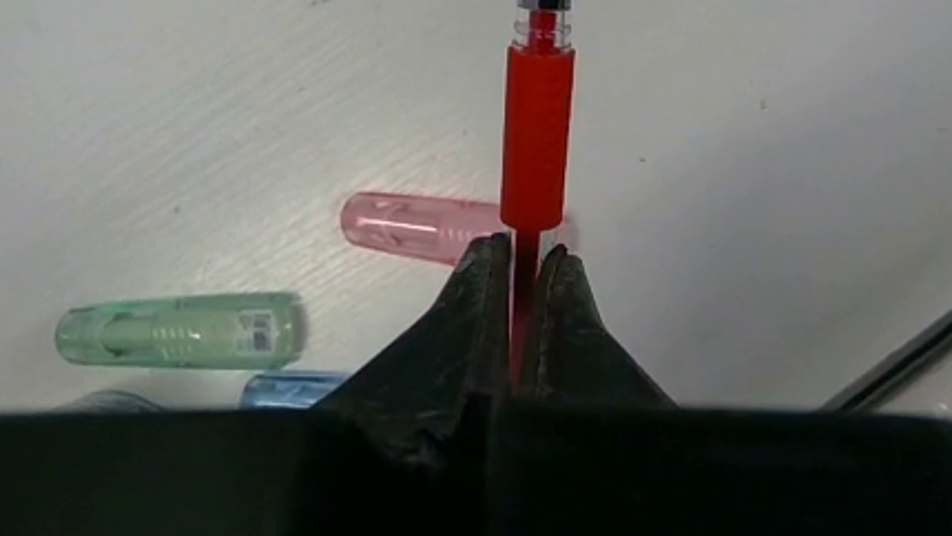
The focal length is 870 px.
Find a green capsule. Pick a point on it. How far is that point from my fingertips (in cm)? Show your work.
Where the fingertips would meet: pixel (529, 267), depth: about 14.9 cm
Green capsule: pixel (176, 331), depth: about 31.0 cm
Ahead = object depth - fingertip depth = 31.0 - 14.9 = 16.1 cm
Right of the fingertips: about -13.3 cm
Down from the fingertips: about 4.1 cm
Total distance = sqrt(ahead^2 + right^2 + down^2) = sqrt(16.1^2 + (-13.3)^2 + 4.1^2) = 21.3 cm
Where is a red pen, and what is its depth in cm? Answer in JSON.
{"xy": [534, 129], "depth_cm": 13.4}
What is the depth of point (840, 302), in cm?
34.1
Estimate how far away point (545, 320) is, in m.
0.11
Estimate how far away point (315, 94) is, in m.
0.33
